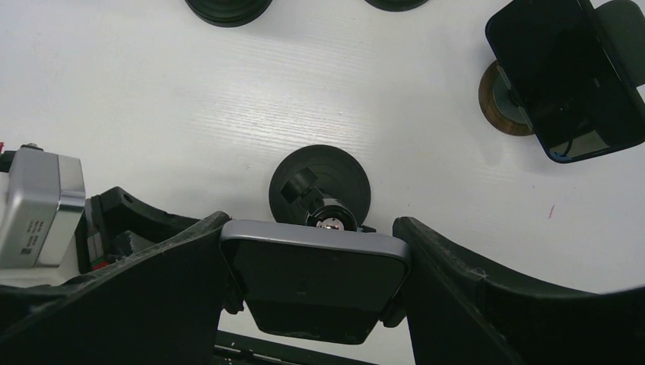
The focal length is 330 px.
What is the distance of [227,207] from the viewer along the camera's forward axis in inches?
15.03

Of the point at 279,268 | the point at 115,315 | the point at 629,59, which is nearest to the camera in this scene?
the point at 115,315

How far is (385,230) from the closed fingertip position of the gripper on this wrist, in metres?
0.242

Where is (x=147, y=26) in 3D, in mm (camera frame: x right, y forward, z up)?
(-202, 380, 181)

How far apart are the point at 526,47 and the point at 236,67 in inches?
11.50

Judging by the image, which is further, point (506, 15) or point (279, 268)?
point (506, 15)

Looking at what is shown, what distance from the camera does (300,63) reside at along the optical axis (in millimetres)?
374

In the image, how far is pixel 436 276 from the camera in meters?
0.097

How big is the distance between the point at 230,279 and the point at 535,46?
12.12 inches

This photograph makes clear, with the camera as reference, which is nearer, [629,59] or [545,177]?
[629,59]

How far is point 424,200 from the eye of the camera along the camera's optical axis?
1.223 ft

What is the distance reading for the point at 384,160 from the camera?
373 mm

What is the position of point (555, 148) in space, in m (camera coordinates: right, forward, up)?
(0.215, 0.296, 0.029)

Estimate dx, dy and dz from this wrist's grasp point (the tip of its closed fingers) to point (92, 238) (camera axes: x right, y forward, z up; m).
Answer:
(-0.128, 0.037, -0.015)

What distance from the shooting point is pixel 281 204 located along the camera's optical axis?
0.368 meters

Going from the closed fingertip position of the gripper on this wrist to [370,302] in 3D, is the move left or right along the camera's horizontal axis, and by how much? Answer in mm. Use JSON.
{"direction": "right", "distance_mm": 23}

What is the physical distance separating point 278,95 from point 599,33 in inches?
11.42

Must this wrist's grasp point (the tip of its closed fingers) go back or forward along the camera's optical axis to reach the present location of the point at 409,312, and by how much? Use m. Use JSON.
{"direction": "back", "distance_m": 0.025}

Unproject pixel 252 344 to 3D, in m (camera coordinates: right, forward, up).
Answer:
(-0.081, 0.388, -0.195)

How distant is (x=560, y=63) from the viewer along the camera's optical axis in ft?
0.883

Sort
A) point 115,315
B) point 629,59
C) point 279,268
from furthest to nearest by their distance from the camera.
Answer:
point 629,59 → point 279,268 → point 115,315

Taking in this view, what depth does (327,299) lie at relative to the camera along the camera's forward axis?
138mm

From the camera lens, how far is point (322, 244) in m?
0.109

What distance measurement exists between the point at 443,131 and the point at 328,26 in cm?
17.5

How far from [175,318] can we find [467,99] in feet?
1.217

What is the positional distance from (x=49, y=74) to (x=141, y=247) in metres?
0.339

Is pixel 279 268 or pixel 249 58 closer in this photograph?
pixel 279 268
